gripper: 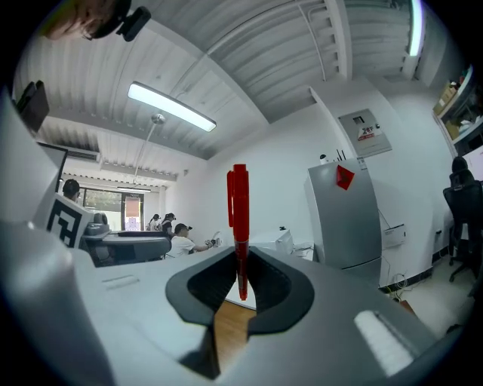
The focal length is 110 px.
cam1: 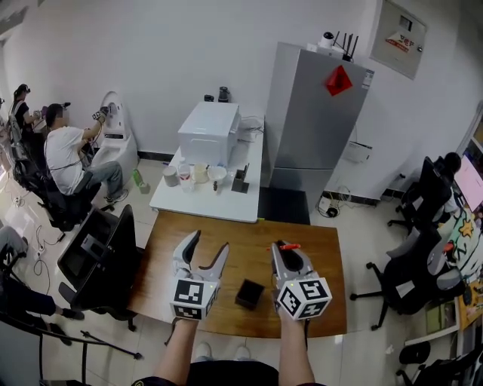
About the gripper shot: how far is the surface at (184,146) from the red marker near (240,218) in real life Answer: I'd say 2.70 meters.
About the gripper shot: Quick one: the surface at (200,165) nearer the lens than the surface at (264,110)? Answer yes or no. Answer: no
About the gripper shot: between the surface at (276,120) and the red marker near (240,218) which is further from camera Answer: The surface at (276,120), I'd say.
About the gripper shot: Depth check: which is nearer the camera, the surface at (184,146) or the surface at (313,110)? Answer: The surface at (313,110) is closer.
